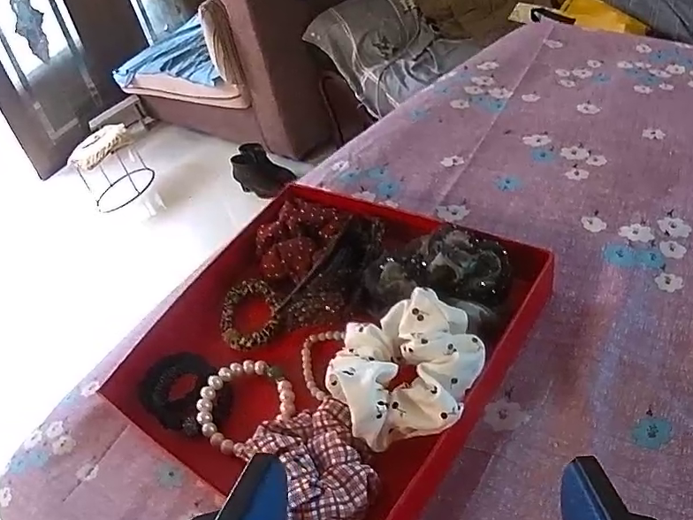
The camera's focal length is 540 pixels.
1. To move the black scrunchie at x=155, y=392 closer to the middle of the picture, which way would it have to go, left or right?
Right
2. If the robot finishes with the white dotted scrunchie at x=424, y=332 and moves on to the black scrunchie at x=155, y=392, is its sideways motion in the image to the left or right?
Left
